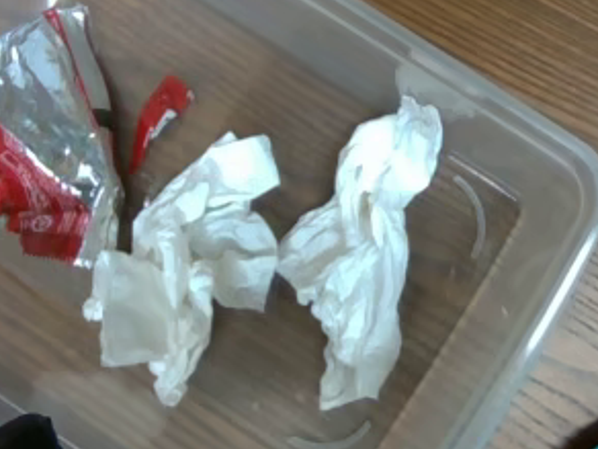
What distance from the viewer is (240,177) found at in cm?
30.3

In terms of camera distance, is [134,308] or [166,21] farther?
[166,21]

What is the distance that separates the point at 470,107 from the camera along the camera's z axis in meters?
0.22

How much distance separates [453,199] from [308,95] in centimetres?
8.5

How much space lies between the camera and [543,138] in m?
0.20

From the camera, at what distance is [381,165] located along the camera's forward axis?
0.28 m

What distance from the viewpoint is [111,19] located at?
33.8 cm

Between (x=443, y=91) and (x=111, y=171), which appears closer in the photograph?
(x=443, y=91)

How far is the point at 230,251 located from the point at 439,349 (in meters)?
0.11

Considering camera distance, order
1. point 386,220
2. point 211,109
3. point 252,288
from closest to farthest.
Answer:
1. point 386,220
2. point 252,288
3. point 211,109

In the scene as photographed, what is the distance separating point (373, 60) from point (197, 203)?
105 millimetres

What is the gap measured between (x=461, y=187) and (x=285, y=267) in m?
0.09

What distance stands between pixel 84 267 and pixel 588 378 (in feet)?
0.80

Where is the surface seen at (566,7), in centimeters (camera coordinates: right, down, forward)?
(12.6, -10.3, 29.9)

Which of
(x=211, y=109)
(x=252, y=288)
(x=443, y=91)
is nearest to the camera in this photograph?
(x=443, y=91)

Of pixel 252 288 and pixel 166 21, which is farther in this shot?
pixel 166 21

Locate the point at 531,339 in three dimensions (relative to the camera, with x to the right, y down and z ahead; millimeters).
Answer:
(73, 36, 202)

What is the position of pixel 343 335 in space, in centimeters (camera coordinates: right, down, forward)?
(2.0, 4.8, 28.8)

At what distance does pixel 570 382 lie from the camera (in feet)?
0.96

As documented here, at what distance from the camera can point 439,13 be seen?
310mm

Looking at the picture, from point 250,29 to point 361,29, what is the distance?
4.44 inches

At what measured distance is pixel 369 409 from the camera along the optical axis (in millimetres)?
310

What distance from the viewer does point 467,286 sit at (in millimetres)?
303
